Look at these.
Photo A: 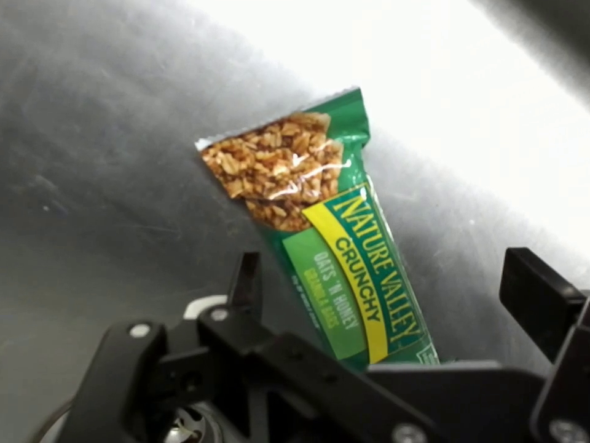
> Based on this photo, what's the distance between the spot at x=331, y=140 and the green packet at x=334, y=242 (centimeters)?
3.6
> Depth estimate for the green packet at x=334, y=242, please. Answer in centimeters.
16.1
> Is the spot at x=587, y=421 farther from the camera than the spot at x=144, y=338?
No
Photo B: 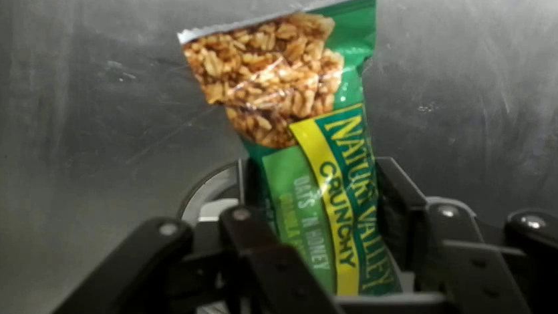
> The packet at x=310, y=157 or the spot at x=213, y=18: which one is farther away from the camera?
spot at x=213, y=18
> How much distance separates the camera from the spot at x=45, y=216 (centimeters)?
29.4
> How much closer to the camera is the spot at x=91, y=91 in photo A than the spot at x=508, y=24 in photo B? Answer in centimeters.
10.8
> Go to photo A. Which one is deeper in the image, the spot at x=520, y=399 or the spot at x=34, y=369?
spot at x=34, y=369
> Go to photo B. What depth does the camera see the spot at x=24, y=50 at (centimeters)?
26.1
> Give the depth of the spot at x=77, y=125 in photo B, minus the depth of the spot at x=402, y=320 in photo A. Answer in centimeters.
10.6
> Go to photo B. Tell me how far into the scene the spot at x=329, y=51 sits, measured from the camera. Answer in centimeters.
15.1
